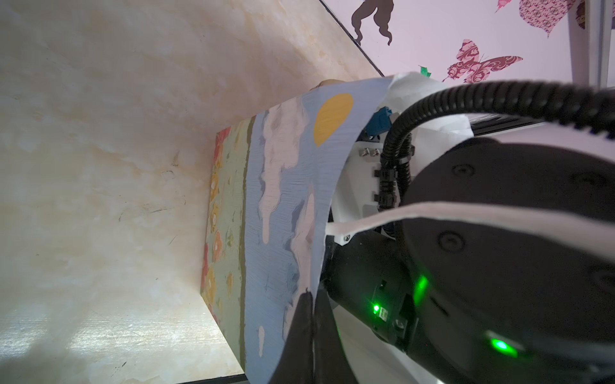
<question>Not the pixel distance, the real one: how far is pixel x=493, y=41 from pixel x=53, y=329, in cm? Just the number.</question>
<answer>96.1</answer>
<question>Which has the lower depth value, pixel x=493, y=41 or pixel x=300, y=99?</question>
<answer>pixel x=300, y=99</answer>
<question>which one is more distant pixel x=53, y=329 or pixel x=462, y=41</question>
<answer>pixel x=462, y=41</answer>
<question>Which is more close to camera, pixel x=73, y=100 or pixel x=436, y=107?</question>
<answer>pixel x=436, y=107</answer>
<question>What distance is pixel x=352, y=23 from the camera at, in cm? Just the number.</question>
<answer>59.1</answer>
